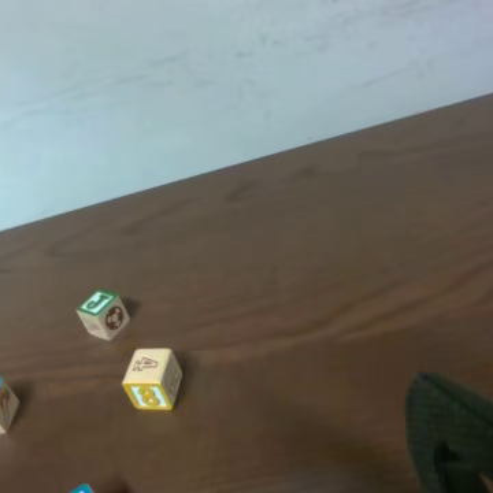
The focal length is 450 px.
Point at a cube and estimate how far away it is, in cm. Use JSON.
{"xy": [102, 314], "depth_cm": 37.9}
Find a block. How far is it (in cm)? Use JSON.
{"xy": [154, 375], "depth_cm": 30.1}
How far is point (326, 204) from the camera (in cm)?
46.6
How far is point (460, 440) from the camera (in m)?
0.07
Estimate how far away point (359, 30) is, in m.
0.54
